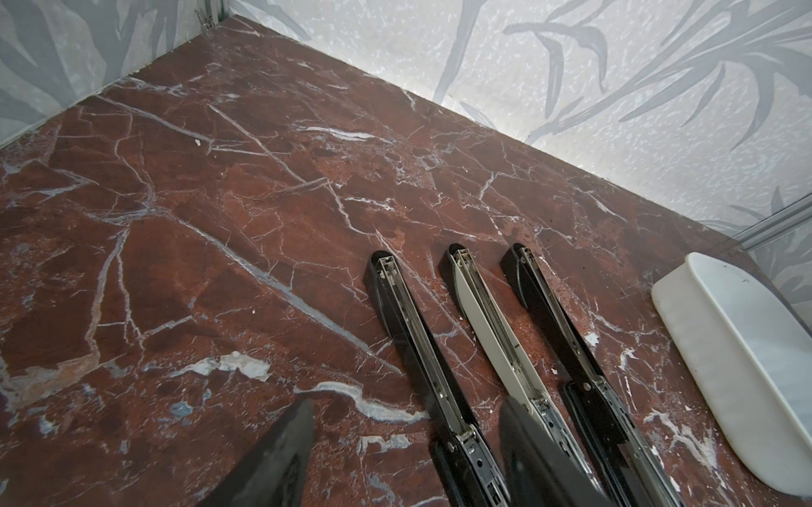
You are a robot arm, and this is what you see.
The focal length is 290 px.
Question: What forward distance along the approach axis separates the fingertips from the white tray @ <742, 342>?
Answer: Approximately 154 millimeters.

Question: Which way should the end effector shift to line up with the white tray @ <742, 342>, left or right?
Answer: Right, I think.

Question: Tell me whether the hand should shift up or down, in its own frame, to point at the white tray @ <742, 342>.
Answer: You'd move down.

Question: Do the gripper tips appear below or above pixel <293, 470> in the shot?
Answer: In the shot, the gripper tips are above pixel <293, 470>.

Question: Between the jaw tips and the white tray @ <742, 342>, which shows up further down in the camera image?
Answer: The jaw tips are further down in the camera image.

